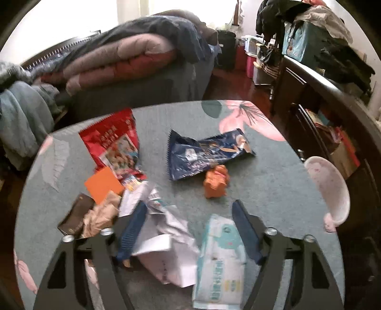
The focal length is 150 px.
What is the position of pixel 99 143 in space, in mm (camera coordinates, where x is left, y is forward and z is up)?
(132, 187, 30)

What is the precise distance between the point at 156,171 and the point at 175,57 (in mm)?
442

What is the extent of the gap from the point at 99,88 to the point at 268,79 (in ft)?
6.387

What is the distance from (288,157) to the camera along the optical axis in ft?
0.692

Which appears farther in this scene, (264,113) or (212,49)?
(264,113)

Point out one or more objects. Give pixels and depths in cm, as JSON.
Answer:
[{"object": "orange card", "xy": [103, 185], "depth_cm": 13.6}, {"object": "orange crumpled wrapper", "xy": [216, 182], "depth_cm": 16.1}, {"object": "red snack bag", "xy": [114, 143], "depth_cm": 19.7}, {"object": "dark blue snack bag", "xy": [207, 152], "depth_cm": 19.7}, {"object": "brown packet", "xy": [76, 216], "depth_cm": 11.5}, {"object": "grey floral tablecloth", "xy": [274, 181], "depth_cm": 18.2}]

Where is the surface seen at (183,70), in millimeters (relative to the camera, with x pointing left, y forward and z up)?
(16, 461, 345)

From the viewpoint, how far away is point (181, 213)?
0.523 ft

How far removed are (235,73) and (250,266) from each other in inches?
104.00

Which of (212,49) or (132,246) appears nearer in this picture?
(132,246)

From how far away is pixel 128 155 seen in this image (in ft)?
0.646

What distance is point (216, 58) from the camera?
60.17 inches

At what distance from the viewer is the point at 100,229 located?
94 mm

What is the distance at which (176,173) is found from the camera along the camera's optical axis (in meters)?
0.176

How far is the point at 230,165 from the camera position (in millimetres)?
201

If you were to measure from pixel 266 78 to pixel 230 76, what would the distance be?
1.979ft

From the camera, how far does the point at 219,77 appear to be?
6.108 ft

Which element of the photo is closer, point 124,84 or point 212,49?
point 124,84
